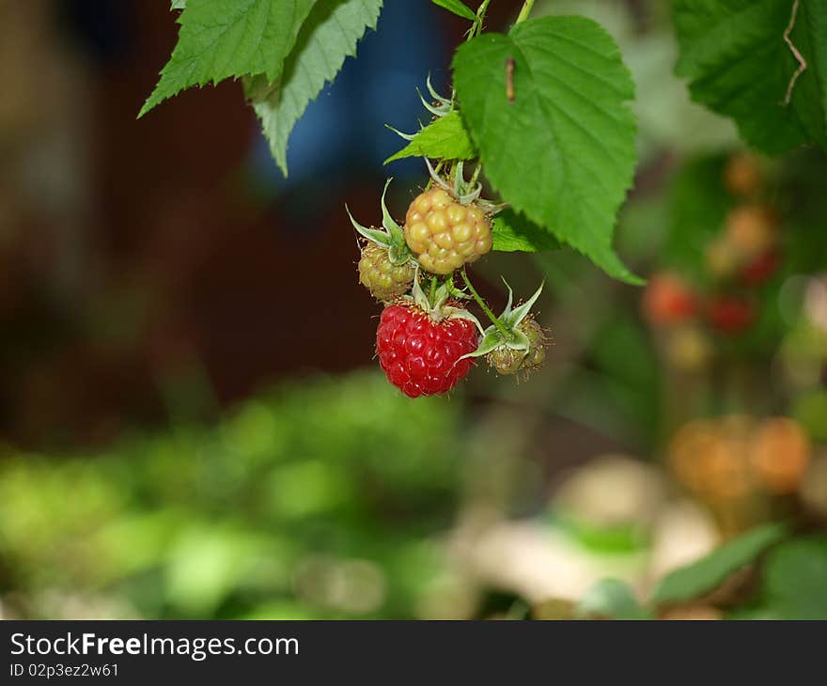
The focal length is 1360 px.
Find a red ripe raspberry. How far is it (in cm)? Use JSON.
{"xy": [423, 350], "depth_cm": 24.9}
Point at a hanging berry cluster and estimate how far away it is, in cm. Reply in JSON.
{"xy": [435, 295], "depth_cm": 25.1}
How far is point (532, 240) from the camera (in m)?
0.246
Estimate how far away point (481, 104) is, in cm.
22.2
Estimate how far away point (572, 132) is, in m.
0.224
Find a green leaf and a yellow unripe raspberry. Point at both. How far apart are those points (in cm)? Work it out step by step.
Green leaf: pixel (553, 128), depth ≈ 22.4 cm
Yellow unripe raspberry: pixel (445, 231), depth ≈ 22.9 cm
Offset in the image plane ≈ 2.4 cm
Depth offset = 22.9 - 22.4 = 0.5 cm
Total distance = sqrt(offset in the image plane^2 + depth offset^2) = sqrt(2.4^2 + 0.5^2) = 2.5 cm
